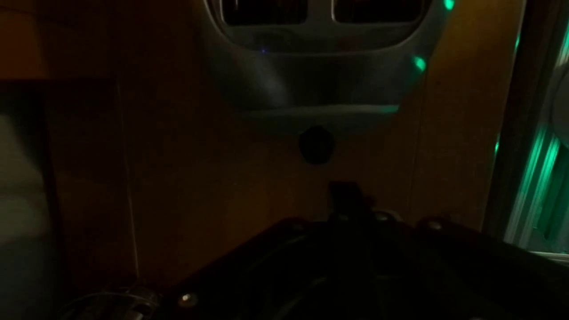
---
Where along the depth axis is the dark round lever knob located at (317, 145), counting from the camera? 18.7 cm
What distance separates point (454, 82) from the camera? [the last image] 32.0 cm
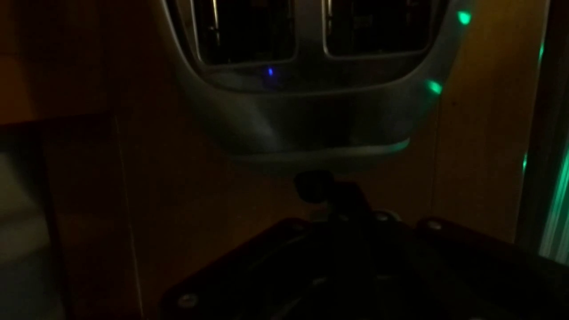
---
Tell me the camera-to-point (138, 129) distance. 31.9 cm
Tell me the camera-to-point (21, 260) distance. 34.8 cm
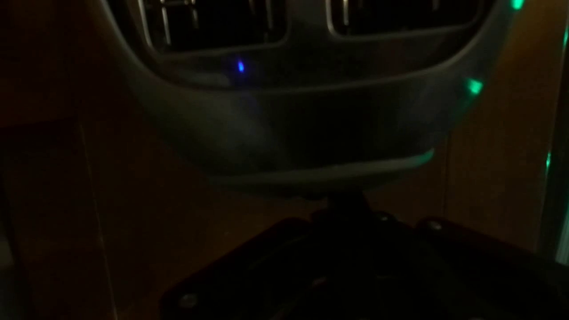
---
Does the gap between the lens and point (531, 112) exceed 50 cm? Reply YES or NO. NO
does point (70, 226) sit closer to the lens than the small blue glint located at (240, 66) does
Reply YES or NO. NO
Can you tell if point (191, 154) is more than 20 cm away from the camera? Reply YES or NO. NO
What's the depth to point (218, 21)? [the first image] 14.6 cm
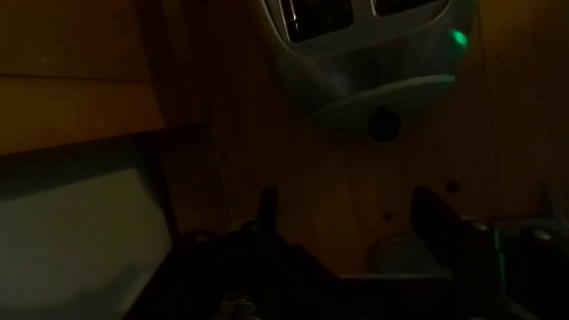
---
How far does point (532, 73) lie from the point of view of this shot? 32.1 cm
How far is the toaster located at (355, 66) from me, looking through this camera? 18.7 cm
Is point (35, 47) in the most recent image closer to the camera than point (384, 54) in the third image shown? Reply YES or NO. NO
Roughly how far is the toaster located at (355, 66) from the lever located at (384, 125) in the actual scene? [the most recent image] 4.8 cm
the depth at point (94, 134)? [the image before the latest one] 27.7 cm
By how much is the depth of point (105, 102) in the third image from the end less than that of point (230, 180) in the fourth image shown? 10.3 cm
